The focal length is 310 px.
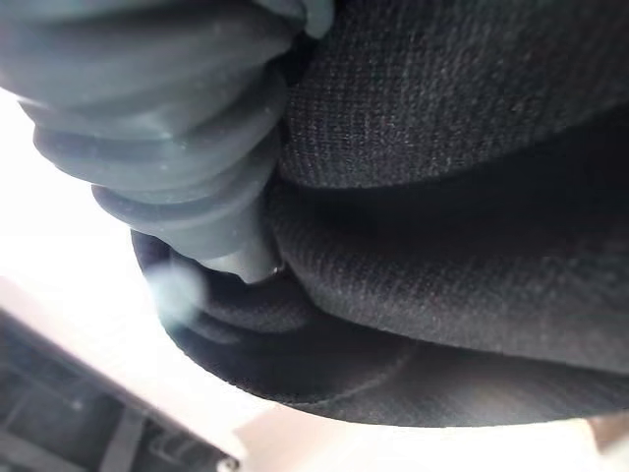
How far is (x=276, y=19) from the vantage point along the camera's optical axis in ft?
0.165

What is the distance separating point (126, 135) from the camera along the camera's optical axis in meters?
0.047

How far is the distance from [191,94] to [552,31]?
5.7 centimetres

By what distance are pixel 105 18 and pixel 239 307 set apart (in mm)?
62

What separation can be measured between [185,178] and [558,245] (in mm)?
62

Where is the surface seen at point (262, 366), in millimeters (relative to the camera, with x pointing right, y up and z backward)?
(-10, -29, -79)

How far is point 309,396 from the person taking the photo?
0.071 meters

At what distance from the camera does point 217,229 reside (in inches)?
2.61

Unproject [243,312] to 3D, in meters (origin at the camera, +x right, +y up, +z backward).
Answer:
(-0.015, -0.016, -0.079)

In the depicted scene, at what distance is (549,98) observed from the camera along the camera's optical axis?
0.185 feet

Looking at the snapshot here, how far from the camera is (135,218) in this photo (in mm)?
54

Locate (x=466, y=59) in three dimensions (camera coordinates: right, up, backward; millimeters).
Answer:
(27, 32, -52)

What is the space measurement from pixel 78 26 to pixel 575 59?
0.072m

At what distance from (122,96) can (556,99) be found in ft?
0.235

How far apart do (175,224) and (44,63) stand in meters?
0.030

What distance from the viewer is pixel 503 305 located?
0.047 meters

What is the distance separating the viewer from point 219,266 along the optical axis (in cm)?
7.5

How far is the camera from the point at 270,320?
7.9cm
